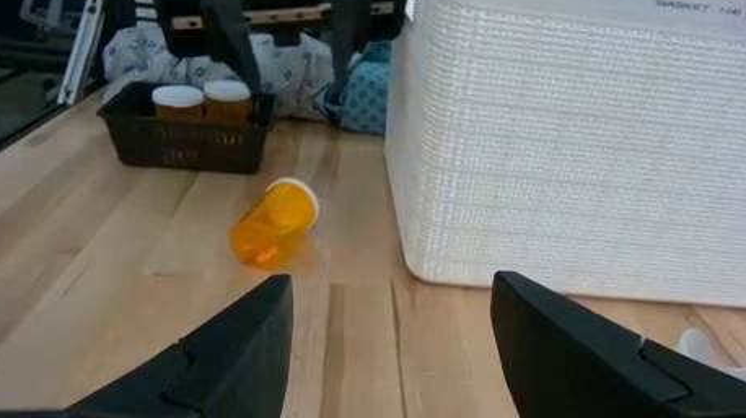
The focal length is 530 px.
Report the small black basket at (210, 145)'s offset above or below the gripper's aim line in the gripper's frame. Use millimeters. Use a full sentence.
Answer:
For the arm to point straight at the small black basket at (210, 145), its up/down shift in gripper coordinates is 54 mm down.
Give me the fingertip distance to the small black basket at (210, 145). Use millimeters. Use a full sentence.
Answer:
The separation between the fingertips and the small black basket at (210, 145) measures 411 mm.
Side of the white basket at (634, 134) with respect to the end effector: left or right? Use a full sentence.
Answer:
Relative to my fingers, the white basket at (634, 134) is on my right.
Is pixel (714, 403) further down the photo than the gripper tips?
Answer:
Yes.
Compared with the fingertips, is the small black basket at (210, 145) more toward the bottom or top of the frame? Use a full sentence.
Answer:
The small black basket at (210, 145) is nearer the top of the frame than the fingertips.
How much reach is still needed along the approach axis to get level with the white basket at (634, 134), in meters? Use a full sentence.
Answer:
Moving straight along its axis, the tool tip reaches the level of the white basket at (634, 134) after 0.224 m.
